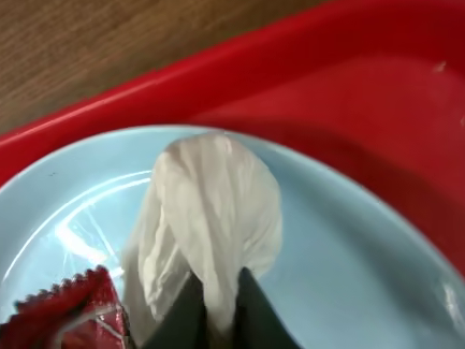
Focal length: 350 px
To center the crumpled white tissue at (x=207, y=215) on the tool axis, the gripper moves 0.003 m left and 0.020 m up.
